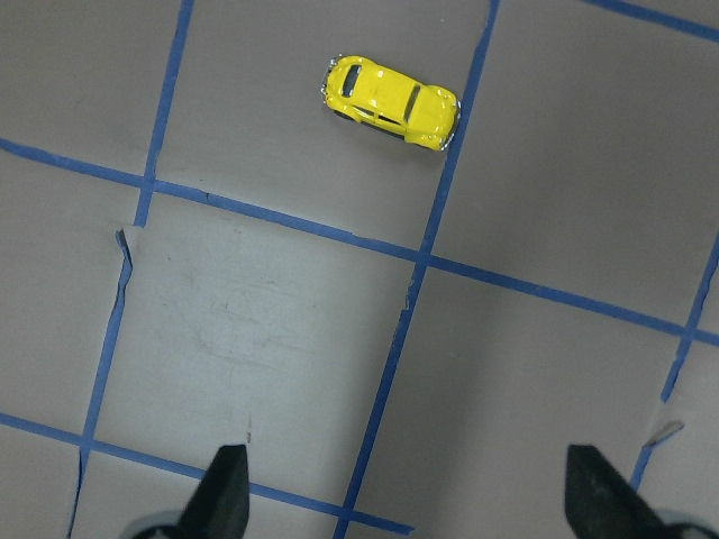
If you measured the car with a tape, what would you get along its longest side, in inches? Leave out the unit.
4.4
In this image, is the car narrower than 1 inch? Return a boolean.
False
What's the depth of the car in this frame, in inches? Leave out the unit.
15.8
